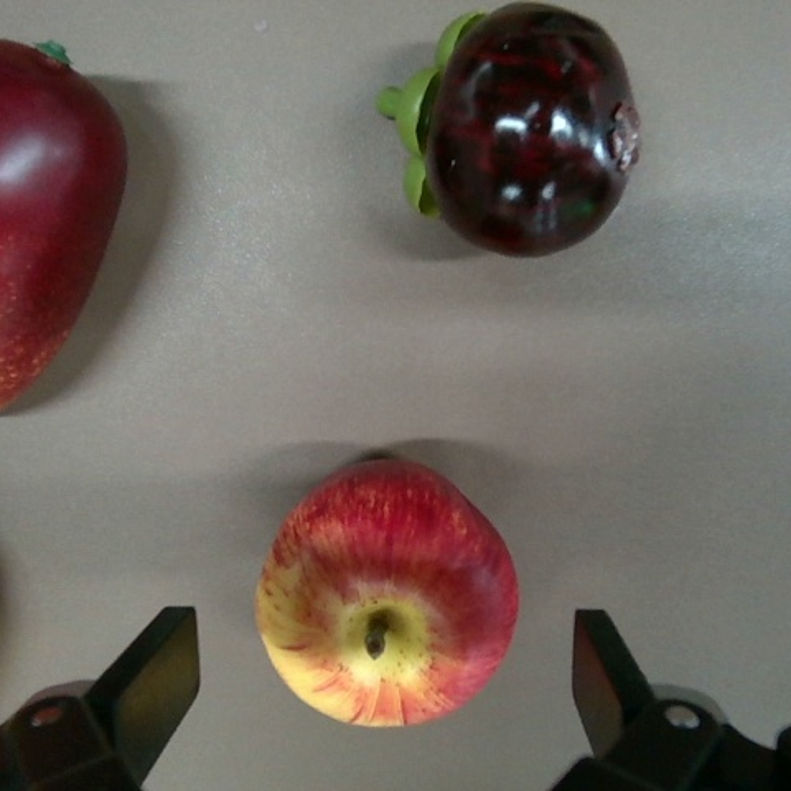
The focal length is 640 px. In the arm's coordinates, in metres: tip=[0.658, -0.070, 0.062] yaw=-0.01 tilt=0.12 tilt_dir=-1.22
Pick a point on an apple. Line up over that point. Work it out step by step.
Apple: pixel (389, 589)
Spot straight below the gripper: (385, 634)
Error right in the image ≈ 0.001 m
Error up in the image ≈ 0.013 m
Image right, in the arm's axes = (cos(yaw), sin(yaw)) = (cos(-0.01), sin(-0.01)) = (1.000, -0.010)
Image up, in the arm's axes = (-sin(yaw), cos(yaw)) = (0.010, 1.000)
Move = error right · image right + error up · image up = 0.001 · (1.000, -0.010) + 0.013 · (0.010, 1.000) = (0.001, 0.013) m
New position = tip + move = (0.658, -0.070) + (0.001, 0.013) = (0.659, -0.057) m
Length of the move = √(0.001² + 0.013²) = 0.013 m
Lined up before the move (within 0.02 m)? 0.013 < 0.02, so yes
